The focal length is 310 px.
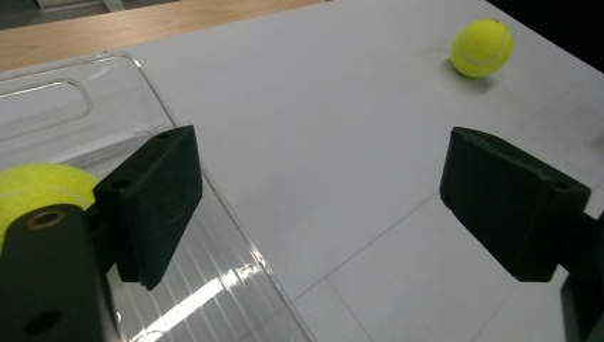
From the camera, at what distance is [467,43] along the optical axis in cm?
36.1

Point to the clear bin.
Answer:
(193,299)

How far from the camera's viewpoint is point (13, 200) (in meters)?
0.144

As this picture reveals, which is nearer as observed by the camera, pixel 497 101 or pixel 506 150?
pixel 506 150

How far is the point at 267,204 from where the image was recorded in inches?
9.41

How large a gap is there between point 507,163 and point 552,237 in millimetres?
19

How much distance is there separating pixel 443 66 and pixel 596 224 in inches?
15.21

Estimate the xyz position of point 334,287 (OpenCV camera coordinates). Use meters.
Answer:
(0.022, 0.080, 0.213)

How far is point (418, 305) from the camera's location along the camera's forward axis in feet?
0.711

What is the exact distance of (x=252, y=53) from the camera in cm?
34.6

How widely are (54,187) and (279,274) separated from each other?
0.137 metres

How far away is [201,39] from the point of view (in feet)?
1.140

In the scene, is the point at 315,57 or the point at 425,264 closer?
the point at 425,264

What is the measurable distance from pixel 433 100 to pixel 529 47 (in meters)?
0.264

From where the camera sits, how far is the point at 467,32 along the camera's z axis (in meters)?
0.363

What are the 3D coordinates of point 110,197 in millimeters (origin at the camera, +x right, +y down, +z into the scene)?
(-41, 6, 66)

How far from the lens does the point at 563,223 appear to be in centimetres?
6.9

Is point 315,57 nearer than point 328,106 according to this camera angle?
No
